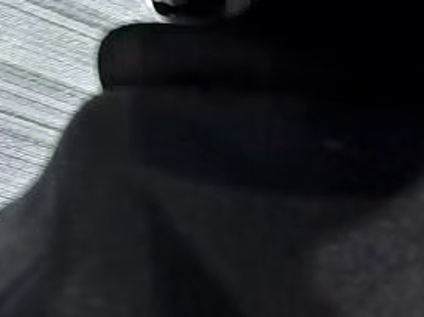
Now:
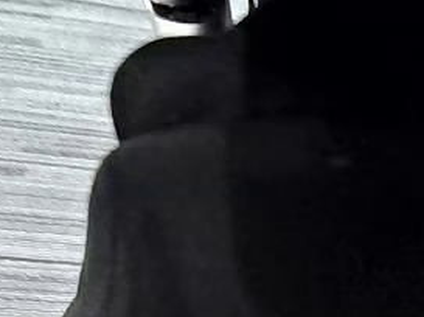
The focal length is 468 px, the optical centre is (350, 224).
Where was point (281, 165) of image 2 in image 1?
moved
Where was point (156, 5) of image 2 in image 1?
on the gripper
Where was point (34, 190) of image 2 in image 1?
out of view
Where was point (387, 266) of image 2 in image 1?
moved
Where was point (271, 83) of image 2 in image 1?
moved
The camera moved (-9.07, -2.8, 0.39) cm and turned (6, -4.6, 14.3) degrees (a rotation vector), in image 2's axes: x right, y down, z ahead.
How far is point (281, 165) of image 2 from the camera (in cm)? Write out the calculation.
Same point in image 1: it moved, so can't triangulate
Estimated depth: about 6.6 cm
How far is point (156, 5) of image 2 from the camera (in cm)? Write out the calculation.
Same point in image 1: it moves with the camera, so can't triangulate
Estimated depth: about 9.4 cm
